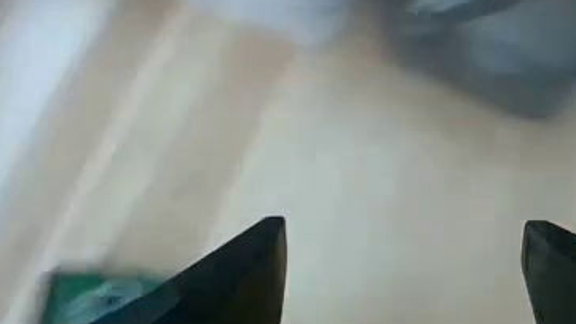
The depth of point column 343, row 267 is 0.298m.
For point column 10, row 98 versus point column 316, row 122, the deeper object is point column 10, row 98.
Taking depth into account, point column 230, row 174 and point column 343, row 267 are 0.091m apart.
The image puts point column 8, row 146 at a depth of 0.366m.
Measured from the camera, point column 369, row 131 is 0.317m away.
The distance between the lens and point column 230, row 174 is 0.327m.
